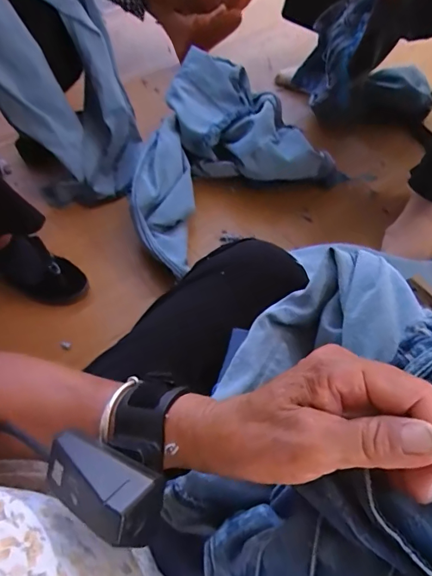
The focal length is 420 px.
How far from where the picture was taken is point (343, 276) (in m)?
0.354

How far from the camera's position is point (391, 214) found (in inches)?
40.22

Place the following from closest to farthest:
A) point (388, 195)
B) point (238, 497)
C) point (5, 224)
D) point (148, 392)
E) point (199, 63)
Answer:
1. point (148, 392)
2. point (238, 497)
3. point (5, 224)
4. point (388, 195)
5. point (199, 63)

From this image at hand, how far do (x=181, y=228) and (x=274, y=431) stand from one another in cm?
78.3

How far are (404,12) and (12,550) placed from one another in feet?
3.393

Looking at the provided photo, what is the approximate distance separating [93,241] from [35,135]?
0.860 feet

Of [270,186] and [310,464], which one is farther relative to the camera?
[270,186]

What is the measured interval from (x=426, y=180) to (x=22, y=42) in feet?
2.802

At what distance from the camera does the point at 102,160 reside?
115.3cm

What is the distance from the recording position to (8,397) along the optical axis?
0.936 feet

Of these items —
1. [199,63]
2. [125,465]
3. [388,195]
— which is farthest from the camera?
[199,63]

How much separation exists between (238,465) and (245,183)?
3.059 ft

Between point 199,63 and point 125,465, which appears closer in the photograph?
point 125,465

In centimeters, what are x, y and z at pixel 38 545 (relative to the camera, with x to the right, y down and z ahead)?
(-8.3, 12.1, 19.8)

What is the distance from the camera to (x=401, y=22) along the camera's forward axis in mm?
855

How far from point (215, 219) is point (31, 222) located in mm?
470

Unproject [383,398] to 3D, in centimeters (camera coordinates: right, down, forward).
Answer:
(7.4, 4.9, 18.7)

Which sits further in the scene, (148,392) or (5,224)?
(5,224)

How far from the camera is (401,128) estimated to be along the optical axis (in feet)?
3.716

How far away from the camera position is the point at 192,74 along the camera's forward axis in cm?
113.3

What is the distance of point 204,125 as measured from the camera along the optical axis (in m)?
1.002

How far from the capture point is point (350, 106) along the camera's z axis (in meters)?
1.160

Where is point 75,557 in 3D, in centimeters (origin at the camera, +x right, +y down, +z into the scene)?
(-7.2, 13.9, 21.7)
